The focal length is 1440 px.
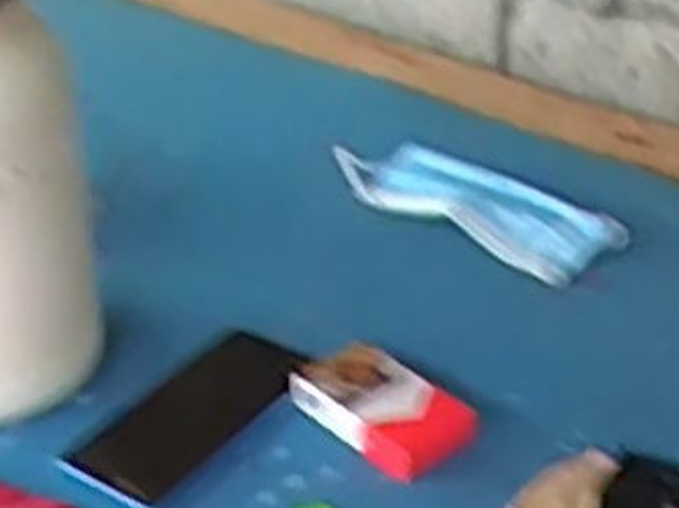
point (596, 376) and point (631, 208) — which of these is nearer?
point (596, 376)

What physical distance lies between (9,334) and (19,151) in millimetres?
112

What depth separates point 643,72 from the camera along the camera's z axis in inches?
53.97

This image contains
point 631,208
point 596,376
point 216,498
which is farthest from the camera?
point 631,208

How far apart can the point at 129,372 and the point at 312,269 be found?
0.586ft

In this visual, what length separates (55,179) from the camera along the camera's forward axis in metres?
0.81

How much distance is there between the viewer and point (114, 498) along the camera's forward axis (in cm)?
78.7

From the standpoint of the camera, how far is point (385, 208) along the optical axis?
1.07m

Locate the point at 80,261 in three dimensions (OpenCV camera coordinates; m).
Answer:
(-0.156, 0.004, 0.864)

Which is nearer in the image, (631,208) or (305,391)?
(305,391)

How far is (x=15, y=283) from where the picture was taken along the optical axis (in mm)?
806

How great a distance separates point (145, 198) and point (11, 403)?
0.29 metres

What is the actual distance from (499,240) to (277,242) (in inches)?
6.13

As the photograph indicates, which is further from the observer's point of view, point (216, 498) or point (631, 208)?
point (631, 208)

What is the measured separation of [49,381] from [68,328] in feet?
0.11

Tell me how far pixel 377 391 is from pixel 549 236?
23.7cm

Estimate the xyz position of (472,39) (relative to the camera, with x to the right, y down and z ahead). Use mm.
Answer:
(133, -215, 1473)

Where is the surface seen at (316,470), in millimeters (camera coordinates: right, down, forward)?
(-13, 122, 816)

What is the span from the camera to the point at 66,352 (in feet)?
2.84

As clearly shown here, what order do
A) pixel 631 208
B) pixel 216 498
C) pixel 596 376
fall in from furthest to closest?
pixel 631 208 → pixel 596 376 → pixel 216 498

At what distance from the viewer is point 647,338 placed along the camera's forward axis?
945 mm

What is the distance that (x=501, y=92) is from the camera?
130.3 cm

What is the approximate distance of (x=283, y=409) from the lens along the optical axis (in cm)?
85.0
